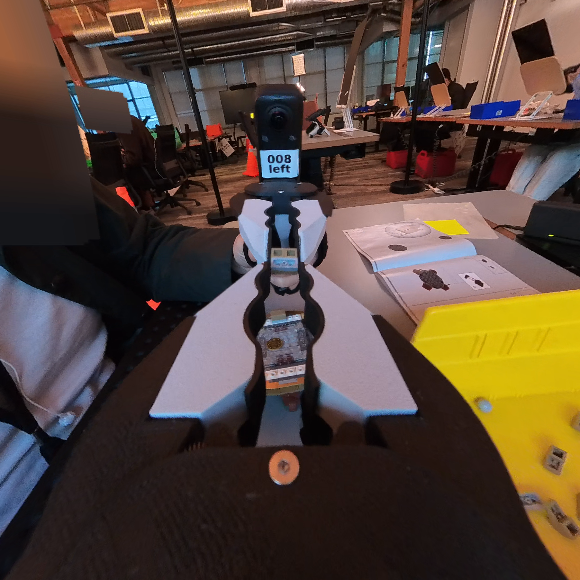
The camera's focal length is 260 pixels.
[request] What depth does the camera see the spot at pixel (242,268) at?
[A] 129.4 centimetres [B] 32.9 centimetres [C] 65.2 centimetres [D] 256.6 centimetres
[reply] [B]
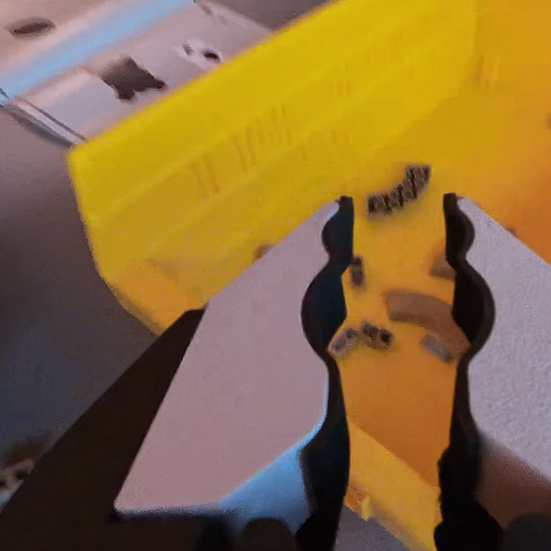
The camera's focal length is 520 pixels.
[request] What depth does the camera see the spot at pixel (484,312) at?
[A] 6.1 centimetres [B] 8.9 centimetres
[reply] [B]
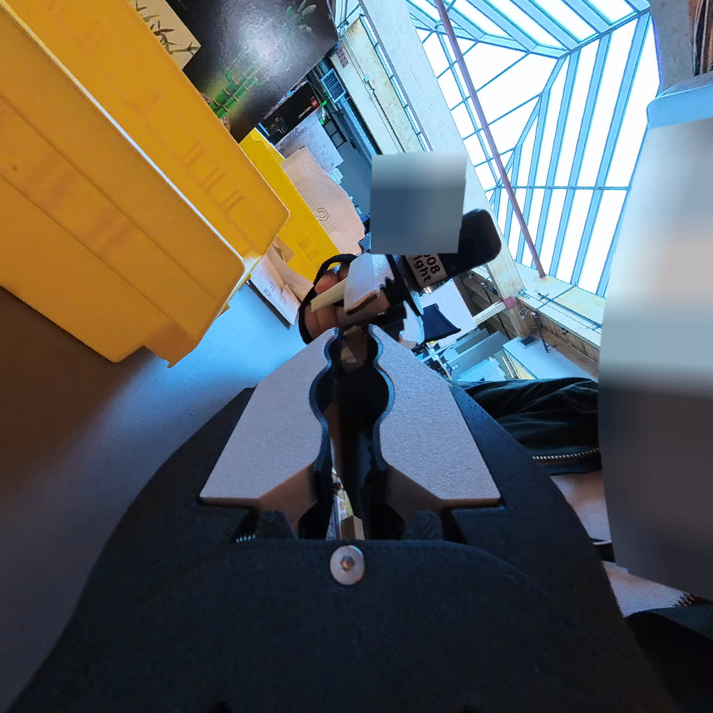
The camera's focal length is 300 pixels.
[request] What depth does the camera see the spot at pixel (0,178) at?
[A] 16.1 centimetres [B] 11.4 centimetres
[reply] [B]
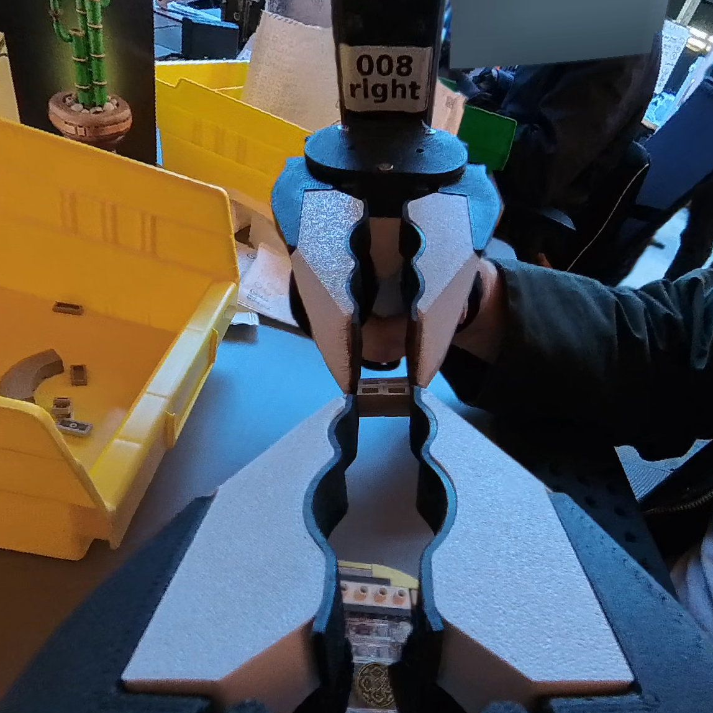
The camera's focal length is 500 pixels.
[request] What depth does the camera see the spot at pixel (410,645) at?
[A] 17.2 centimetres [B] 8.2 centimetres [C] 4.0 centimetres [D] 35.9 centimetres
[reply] [A]
